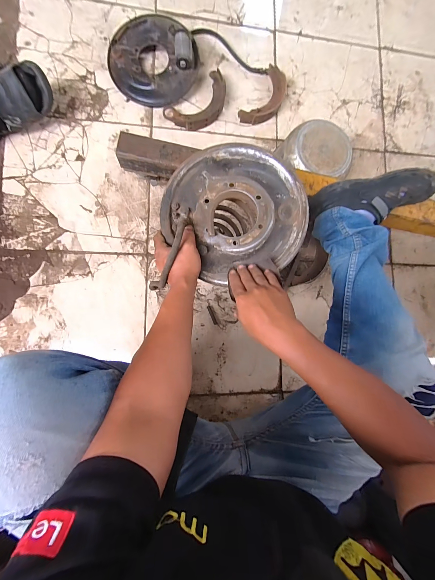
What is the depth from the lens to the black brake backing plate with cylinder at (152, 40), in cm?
76.0
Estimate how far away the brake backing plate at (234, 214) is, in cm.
47.1
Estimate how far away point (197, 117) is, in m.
0.780
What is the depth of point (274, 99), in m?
0.809
